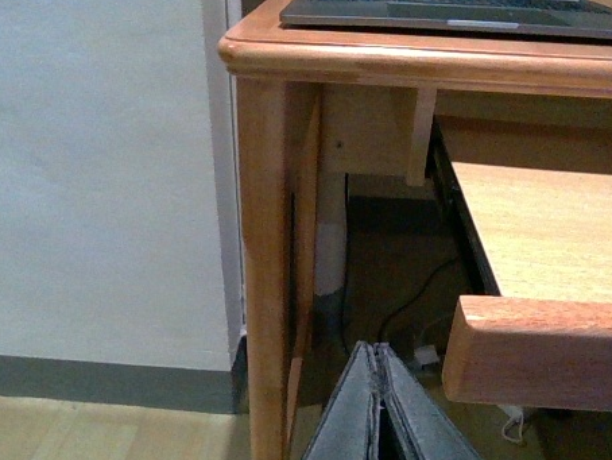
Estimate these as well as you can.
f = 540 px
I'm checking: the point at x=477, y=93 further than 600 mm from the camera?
Nope

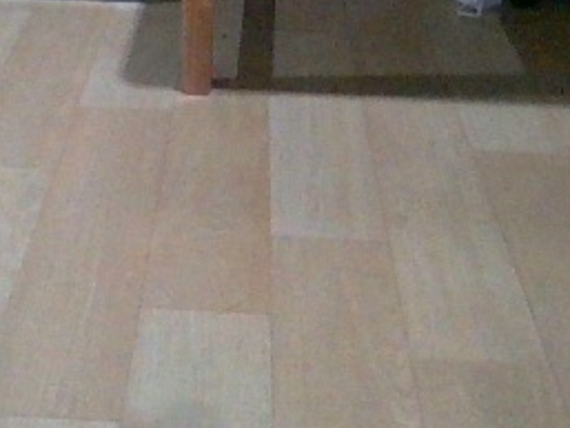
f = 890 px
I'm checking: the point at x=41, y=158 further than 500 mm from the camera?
Yep

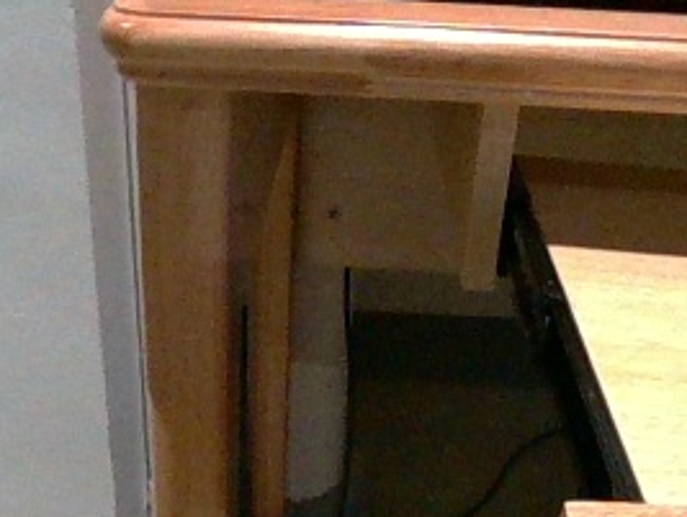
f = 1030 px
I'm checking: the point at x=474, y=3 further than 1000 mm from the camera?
Nope

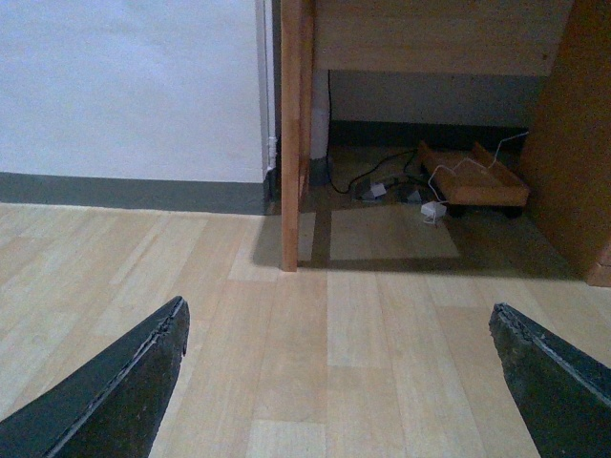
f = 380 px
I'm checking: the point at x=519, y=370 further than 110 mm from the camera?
Nope

